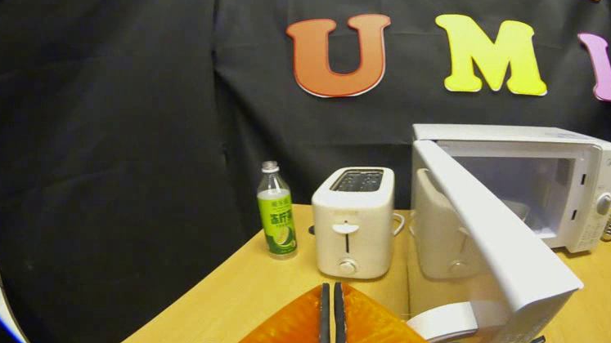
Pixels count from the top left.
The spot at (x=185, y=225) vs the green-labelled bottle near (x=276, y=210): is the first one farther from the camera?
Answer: yes
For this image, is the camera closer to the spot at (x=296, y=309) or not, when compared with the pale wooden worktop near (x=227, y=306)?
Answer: yes
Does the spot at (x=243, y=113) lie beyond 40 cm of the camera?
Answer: yes
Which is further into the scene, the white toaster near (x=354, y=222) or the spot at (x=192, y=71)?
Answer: spot at (x=192, y=71)
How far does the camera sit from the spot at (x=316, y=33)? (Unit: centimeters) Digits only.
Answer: 65.8
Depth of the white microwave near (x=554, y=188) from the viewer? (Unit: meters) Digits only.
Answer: 0.313
